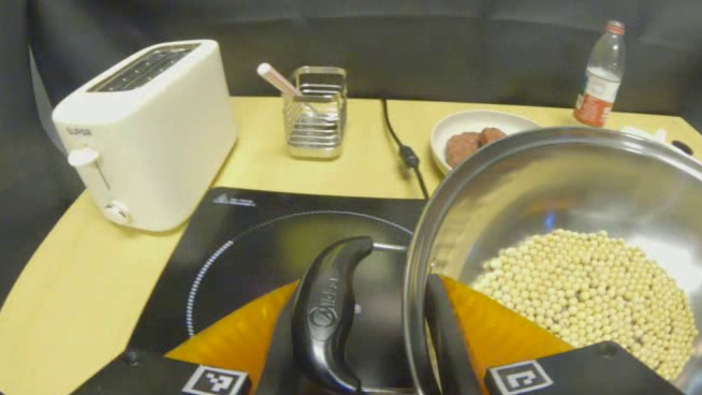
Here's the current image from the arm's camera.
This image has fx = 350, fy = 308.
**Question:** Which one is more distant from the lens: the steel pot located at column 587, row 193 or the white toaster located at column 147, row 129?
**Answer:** white toaster

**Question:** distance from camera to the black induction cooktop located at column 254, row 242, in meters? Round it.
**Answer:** 0.29

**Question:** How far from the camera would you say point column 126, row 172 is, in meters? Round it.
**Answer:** 0.27

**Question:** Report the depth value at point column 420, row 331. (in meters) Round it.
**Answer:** 0.12

